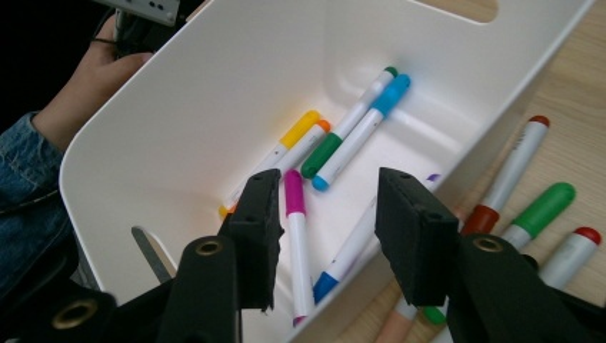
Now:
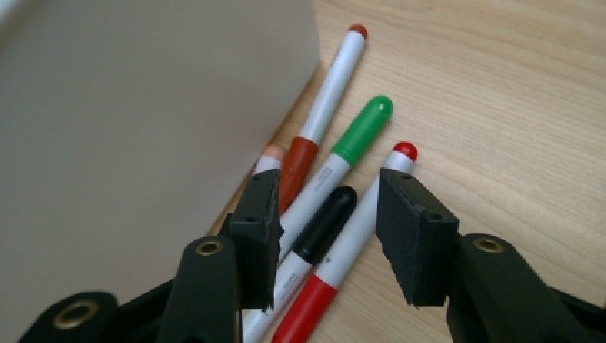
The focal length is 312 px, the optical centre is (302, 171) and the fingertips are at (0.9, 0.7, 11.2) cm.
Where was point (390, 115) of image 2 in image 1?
[573, 200]
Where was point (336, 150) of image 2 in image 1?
[518, 223]
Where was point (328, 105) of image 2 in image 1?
[510, 181]
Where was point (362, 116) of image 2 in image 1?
[544, 197]
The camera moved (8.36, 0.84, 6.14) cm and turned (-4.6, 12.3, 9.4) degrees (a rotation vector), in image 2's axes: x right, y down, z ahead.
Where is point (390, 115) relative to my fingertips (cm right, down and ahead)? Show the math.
In image 1: (573, 200)
Lens distortion: small
With the camera's turn undone = (573, 200) rotated by (4.6, -12.3, -9.4) degrees = (472, 139)
Shift in x = 472 - 390 = 82 px
Pixels from centre = 472 - 302 = 170 px
Depth = (focal length * move right - pixels from centre * move ahead) / shift = (312 * 8.36 - 170 * 6.14) / 82 = (2608.32 - 1043.8) / 82 = 1564.52 / 82 = 19.1 cm
Right of the camera = (x - centre x) * depth / focal length = (390 - 302) * 19.1 / 312 = 5.4 cm
Down from the camera = (y - centre y) * depth / focal length = (115 - 171) * 19.1 / 312 = -3.4 cm
Offset = (right, down, depth) - fingertips = (5.4, -3.4, 19.1) - (0.9, 0.7, 11.2) = (4.5, -4.1, 7.9) cm
Between the fingers? no
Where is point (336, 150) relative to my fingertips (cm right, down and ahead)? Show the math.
In image 1: (518, 223)
Lens distortion: small
With the camera's turn undone = (518, 223) rotated by (4.6, -12.3, -9.4) degrees = (433, 167)
Shift in x = 433 - 336 = 97 px
Pixels from centre = 433 - 302 = 131 px
Depth = (focal length * move right - pixels from centre * move ahead) / shift = (312 * 8.36 - 131 * 6.14) / 97 = (2608.32 - 804.34) / 97 = 1803.98 / 97 = 18.6 cm
Right of the camera = (x - centre x) * depth / focal length = (336 - 302) * 18.6 / 312 = 2.0 cm
Down from the camera = (y - centre y) * depth / focal length = (150 - 171) * 18.6 / 312 = -1.3 cm
Offset = (right, down, depth) - fingertips = (2.0, -1.3, 18.6) - (0.9, 0.7, 11.2) = (1.1, -2.0, 7.4) cm
Between the fingers? no
